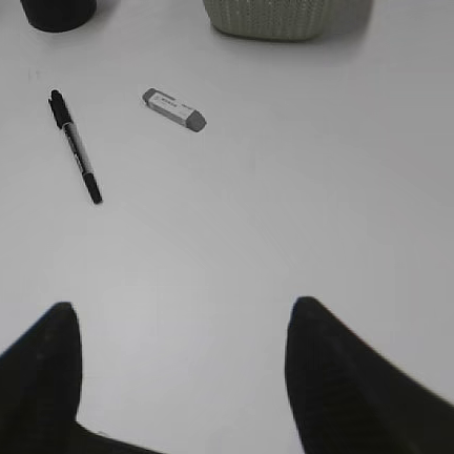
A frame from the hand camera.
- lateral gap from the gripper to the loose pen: 8.7cm to the left
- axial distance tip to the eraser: 36.6cm
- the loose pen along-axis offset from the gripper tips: 34.4cm
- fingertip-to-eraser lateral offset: 0.3cm to the left
